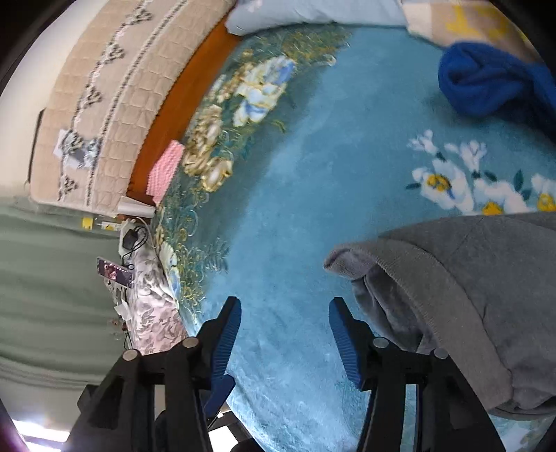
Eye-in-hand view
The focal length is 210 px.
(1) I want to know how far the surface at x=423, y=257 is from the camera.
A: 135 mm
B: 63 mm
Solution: A
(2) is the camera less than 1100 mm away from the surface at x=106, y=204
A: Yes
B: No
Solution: A
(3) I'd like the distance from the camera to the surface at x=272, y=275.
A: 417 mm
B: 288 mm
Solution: B
